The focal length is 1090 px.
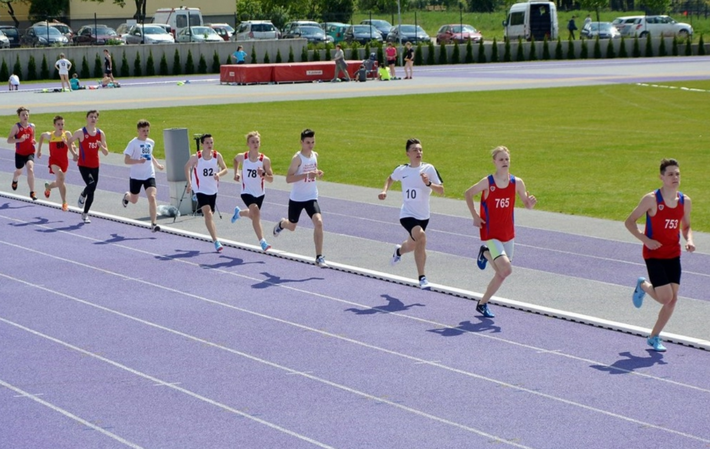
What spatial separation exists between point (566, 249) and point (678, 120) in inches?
743

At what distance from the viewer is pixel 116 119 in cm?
3534

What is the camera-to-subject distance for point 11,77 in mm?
48625

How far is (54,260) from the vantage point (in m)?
14.8

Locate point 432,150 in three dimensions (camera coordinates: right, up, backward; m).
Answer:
(1.91, 1.83, -26.88)

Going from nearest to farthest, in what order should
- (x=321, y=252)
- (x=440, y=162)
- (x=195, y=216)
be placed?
1. (x=321, y=252)
2. (x=195, y=216)
3. (x=440, y=162)

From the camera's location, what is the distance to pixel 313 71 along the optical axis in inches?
2106

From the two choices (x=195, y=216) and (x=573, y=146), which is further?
(x=573, y=146)

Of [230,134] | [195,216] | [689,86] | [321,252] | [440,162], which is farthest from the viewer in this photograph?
[689,86]

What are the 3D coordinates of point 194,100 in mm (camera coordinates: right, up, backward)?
(-6263, 4830, -42500)

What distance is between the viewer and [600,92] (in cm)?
4266

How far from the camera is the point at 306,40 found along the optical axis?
61.9 meters

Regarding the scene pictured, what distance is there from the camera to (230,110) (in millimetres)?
38250

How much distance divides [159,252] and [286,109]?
23564 mm

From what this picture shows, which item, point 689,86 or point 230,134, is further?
point 689,86

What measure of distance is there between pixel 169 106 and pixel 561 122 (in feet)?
47.8

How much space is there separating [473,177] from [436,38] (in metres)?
56.5

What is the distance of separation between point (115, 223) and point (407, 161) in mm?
8797

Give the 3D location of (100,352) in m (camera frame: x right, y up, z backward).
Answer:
(-2.40, -1.21, -10.27)

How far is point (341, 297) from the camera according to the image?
12.5m

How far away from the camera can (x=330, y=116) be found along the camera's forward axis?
35.8 metres

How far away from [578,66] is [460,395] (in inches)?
2113
